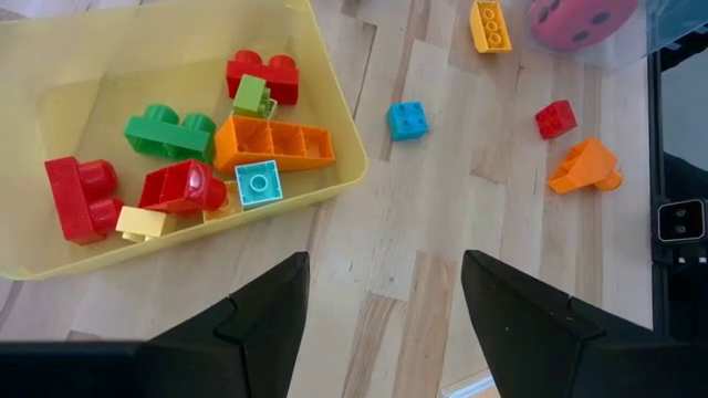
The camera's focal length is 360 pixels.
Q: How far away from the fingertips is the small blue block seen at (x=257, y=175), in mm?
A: 204 millimeters
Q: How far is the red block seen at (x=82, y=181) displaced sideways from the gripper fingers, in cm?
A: Left: 23 centimeters
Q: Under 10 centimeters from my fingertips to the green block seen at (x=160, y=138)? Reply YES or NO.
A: NO
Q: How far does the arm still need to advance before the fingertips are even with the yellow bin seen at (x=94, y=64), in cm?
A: 24 centimeters
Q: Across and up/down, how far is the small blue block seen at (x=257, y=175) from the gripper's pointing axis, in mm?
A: Left: 91 millimeters, down: 22 millimeters
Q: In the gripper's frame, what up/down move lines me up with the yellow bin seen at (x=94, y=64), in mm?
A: Up: 63 millimeters
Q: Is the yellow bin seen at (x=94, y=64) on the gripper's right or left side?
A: Left
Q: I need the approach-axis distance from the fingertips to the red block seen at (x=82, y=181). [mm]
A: 168 millimeters
